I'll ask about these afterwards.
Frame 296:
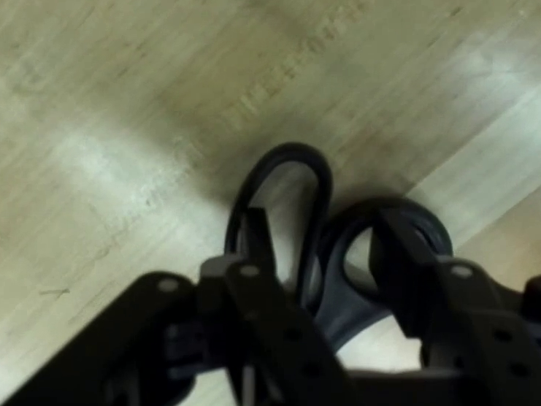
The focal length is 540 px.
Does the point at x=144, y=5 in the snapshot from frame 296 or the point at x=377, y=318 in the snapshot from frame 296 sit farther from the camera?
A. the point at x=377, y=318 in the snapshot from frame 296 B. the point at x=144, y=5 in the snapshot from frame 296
A
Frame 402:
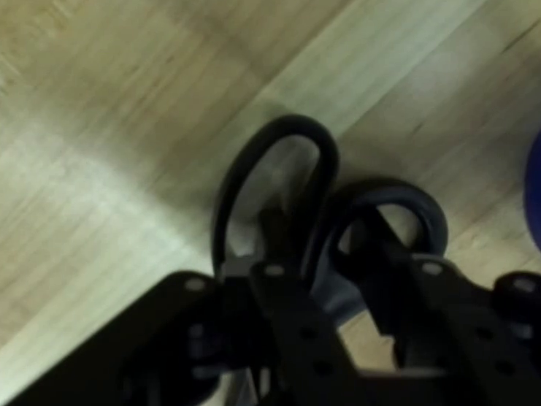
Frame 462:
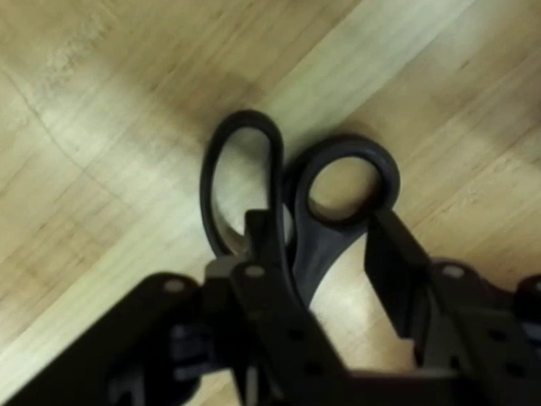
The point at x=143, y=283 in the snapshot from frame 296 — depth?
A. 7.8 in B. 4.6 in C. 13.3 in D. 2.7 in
B
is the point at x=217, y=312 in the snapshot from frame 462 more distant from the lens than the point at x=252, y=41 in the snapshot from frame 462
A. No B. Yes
A
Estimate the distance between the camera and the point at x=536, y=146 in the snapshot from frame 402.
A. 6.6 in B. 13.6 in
A
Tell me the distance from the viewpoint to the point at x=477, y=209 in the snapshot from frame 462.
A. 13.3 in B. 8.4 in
B
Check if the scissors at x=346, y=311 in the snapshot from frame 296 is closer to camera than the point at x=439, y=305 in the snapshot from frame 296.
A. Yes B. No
B
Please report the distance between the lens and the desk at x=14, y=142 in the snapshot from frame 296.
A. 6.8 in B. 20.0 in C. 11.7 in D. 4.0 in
A
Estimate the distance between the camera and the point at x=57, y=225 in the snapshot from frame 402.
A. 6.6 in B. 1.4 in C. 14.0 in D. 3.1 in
A
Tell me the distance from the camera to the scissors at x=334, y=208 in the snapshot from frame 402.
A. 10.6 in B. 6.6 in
B
